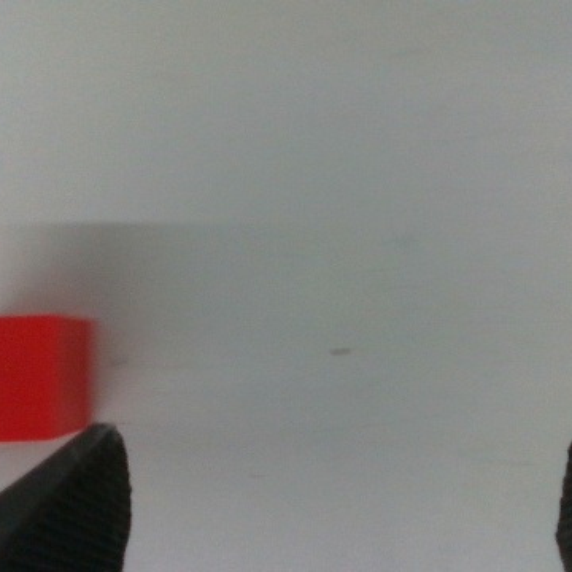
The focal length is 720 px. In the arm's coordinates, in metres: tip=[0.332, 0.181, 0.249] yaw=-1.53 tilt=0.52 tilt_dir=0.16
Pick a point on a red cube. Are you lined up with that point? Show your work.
Red cube: pixel (10, 359)
Spot straight below the gripper: (353, 429)
Gap right in the picture: about -0.131 m
Gap up in the picture: about 0.027 m
Picture right, in the arm's axes = (cos(yaw), sin(yaw)) = (cos(-1.53), sin(-1.53)) = (0.041, -0.999)
Picture up, in the arm's axes = (-sin(yaw), cos(yaw)) = (0.999, 0.041)
Move = gap right * picture right + gap up * picture up = -0.131 * (0.041, -0.999) + 0.027 * (0.999, 0.041) = (0.022, 0.132) m
New position = tip + move = (0.332, 0.181) + (0.022, 0.132) = (0.354, 0.313) m
Distance to move = sqrt(0.022^2 + 0.132^2) = 0.134 m
Lined up (within 0.02 m)? 0.134 >= 0.02, so no
